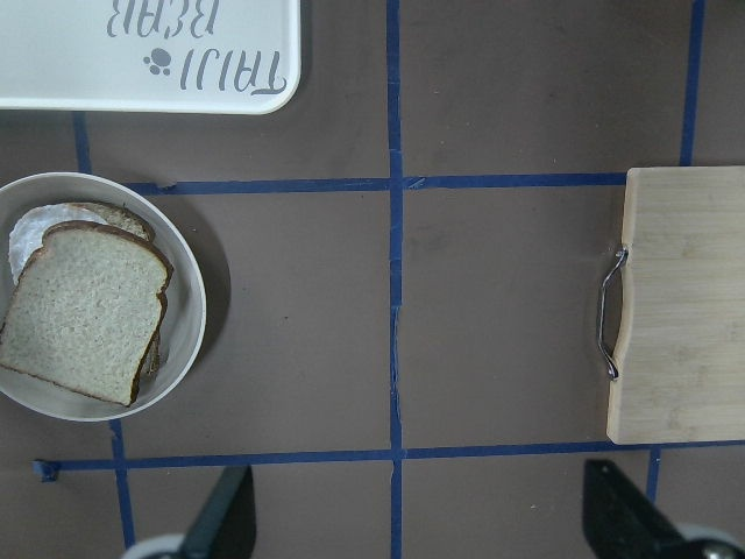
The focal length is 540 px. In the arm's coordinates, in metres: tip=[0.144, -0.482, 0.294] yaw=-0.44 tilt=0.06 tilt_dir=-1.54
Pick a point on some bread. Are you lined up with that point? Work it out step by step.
Bread: pixel (86, 309)
Going straight down, the gripper lands at: (380, 298)
Error right in the picture ≈ -0.222 m
Error up in the picture ≈ 0.004 m
Picture right, in the arm's axes = (cos(yaw), sin(yaw)) = (cos(-0.44), sin(-0.44)) = (0.905, -0.426)
Picture up, in the arm's axes = (-sin(yaw), cos(yaw)) = (0.426, 0.905)
Move = error right · picture right + error up · picture up = -0.222 · (0.905, -0.426) + 0.004 · (0.426, 0.905) = (-0.199, 0.098) m
New position = tip + move = (0.144, -0.482) + (-0.199, 0.098) = (-0.055, -0.384) m
Length of the move = √((-0.199)² + 0.098²) = 0.222 m
Lined up (within 0.02 m)? 0.222 ≥ 0.02, so no
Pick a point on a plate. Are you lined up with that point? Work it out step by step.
Plate: pixel (182, 328)
Going straight down, the gripper lands at: (380, 298)
Error right in the picture ≈ -0.164 m
Error up in the picture ≈ -0.022 m
Picture right, in the arm's axes = (cos(yaw), sin(yaw)) = (cos(-0.44), sin(-0.44)) = (0.905, -0.426)
Picture up, in the arm's axes = (-sin(yaw), cos(yaw)) = (0.426, 0.905)
Move = error right · picture right + error up · picture up = -0.164 · (0.905, -0.426) + (-0.022) · (0.426, 0.905) = (-0.158, 0.050) m
New position = tip + move = (0.144, -0.482) + (-0.158, 0.050) = (-0.014, -0.432) m
Length of the move = √((-0.158)² + 0.050²) = 0.166 m
Lined up (within 0.02 m)? 0.166 ≥ 0.02, so no
